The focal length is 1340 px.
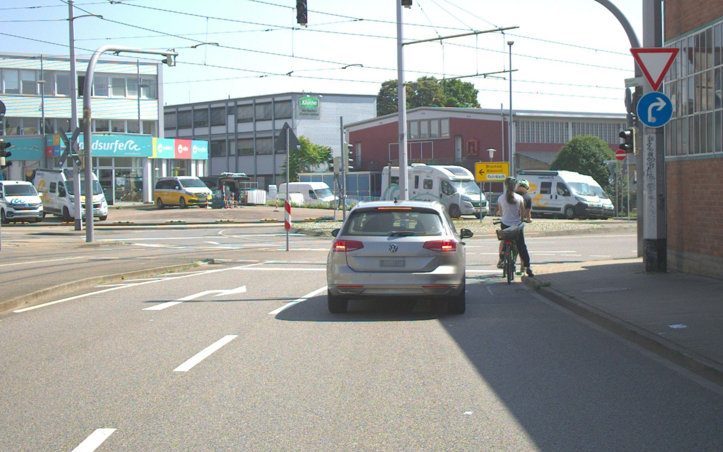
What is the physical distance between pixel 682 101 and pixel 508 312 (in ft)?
20.7

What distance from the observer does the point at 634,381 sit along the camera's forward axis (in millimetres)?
11159

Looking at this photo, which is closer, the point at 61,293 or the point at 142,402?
the point at 142,402

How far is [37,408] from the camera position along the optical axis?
9.83 m

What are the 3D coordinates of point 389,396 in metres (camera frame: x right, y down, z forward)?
(0.21, 1.30, 10.33)

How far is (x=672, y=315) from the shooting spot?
15781 mm

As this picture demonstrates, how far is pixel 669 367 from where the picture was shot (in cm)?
1210

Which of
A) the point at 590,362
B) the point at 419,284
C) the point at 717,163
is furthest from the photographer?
the point at 717,163

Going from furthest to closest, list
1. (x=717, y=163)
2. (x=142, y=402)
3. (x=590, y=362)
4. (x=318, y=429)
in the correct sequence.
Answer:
(x=717, y=163)
(x=590, y=362)
(x=142, y=402)
(x=318, y=429)

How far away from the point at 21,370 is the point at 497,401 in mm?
4385

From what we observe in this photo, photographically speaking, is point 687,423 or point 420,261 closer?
point 687,423

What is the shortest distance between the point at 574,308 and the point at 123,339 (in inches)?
267

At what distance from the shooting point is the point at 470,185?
239 ft

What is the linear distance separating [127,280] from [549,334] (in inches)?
472

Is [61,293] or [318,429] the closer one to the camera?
[318,429]

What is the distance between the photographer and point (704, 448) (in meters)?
8.33

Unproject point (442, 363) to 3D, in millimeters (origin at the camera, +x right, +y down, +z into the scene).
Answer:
(738, 1251, 12318)

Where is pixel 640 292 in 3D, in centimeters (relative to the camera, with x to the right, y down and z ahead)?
(400, 94, 1925)

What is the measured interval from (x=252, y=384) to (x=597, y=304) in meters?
7.88

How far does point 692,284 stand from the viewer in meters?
20.2

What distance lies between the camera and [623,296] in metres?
18.8

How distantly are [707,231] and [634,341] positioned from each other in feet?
25.9

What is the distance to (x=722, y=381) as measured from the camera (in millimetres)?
11040
